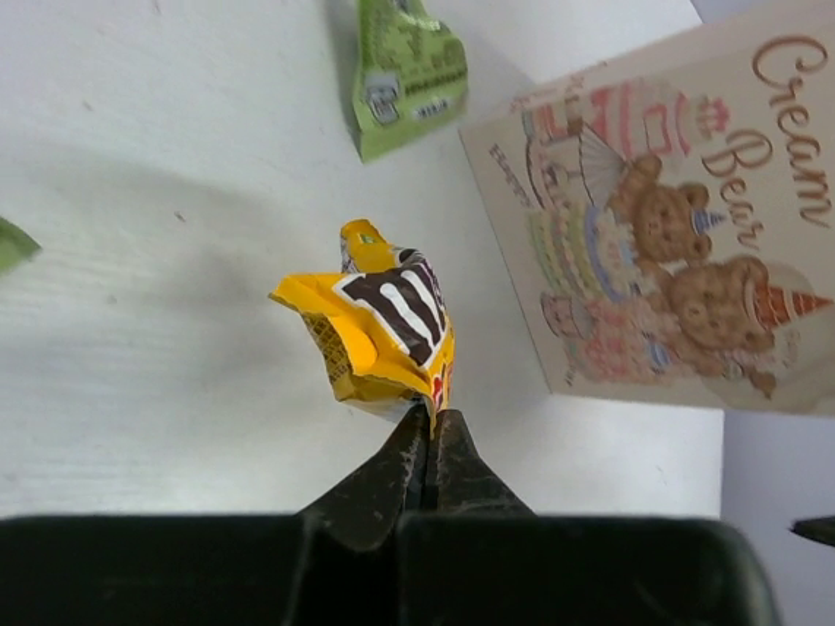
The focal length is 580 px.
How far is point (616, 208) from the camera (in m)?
0.324
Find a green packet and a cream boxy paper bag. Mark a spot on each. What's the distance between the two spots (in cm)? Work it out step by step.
Green packet: at (411, 81), depth ≈ 29.8 cm
Cream boxy paper bag: at (712, 227), depth ≈ 29.7 cm
Gap across the image ≈ 17.5 cm
Depth gap = 29.8 - 29.7 = 0.1 cm
Total distance = √(gap across the image² + depth gap²) = √(17.5² + 0.1²) = 17.5 cm
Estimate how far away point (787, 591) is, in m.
0.788
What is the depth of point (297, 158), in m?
0.272
